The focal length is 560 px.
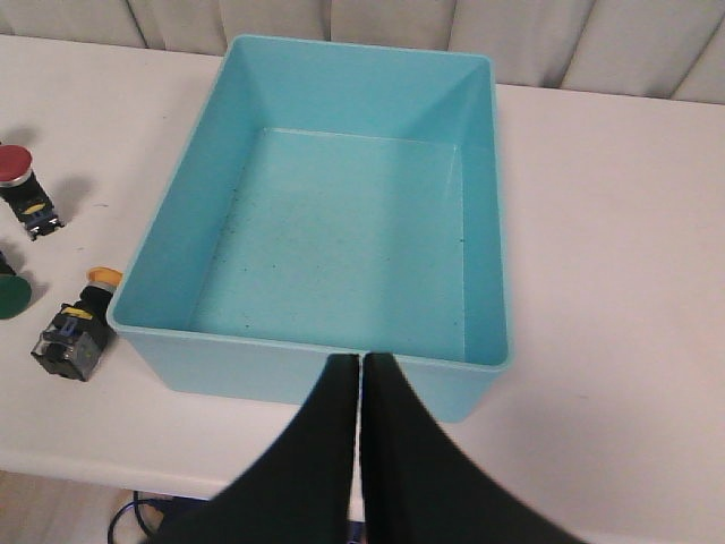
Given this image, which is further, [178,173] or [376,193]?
[376,193]

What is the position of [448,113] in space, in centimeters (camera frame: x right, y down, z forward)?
(8.8, -14.3, 55.3)

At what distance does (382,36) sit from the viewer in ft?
2.011

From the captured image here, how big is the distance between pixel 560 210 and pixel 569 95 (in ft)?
0.585

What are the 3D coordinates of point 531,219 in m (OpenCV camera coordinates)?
(0.161, -0.037, 0.521)

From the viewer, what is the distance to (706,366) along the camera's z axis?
1.432 feet

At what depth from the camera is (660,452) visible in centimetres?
39.5

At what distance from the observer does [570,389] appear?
0.420 meters

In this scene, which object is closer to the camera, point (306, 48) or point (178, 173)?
point (178, 173)

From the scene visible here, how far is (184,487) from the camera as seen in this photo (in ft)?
1.223

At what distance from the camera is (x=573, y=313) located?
1.513ft

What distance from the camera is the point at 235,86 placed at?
503 mm

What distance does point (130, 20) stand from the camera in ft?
2.101

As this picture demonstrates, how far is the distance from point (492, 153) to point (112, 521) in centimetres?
97.0

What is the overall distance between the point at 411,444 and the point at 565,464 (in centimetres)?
35.7

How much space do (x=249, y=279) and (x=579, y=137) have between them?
37.6 centimetres

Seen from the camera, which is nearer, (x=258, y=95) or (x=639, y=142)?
(x=258, y=95)

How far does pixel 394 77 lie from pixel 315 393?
1.552ft

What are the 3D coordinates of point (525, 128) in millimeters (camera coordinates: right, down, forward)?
(177, -139, 597)

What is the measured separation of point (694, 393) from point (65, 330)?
46.1 centimetres

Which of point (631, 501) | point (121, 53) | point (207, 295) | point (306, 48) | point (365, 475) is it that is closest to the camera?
point (365, 475)

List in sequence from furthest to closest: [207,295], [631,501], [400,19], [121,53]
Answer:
[121,53], [400,19], [207,295], [631,501]

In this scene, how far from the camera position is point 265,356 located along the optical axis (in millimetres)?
331
